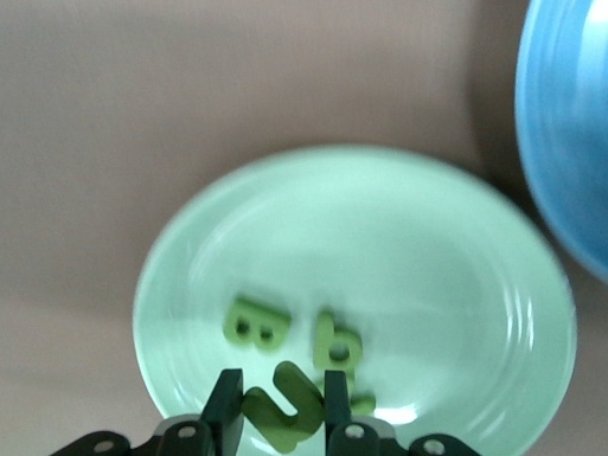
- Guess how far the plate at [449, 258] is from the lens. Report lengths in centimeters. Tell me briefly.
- The plate at [449, 258] appears at a camera distance of 20.7 centimeters.
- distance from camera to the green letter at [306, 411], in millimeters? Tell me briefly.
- Along the camera's viewing axis, the green letter at [306, 411] is 149 millimeters out.
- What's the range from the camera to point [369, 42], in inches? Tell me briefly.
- The camera sees point [369, 42] at a depth of 7.2 inches.
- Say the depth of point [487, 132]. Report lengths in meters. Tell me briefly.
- Seen from the camera, point [487, 132] lies at a depth of 0.190 meters.
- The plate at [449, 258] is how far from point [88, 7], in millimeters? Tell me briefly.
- The segment joining point [88, 7] and the plate at [449, 258] has a length of 186 millimeters.
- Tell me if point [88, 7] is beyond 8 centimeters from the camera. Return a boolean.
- true
